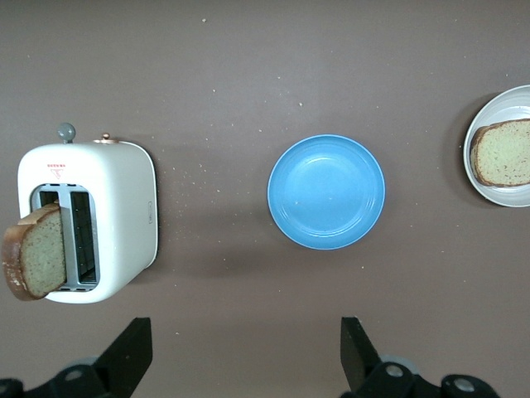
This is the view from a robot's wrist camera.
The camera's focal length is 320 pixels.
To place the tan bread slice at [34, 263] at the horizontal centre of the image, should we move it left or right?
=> right
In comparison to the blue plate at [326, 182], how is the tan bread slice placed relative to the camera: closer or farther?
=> closer
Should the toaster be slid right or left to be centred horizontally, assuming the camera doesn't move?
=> right
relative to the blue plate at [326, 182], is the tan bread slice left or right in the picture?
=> left
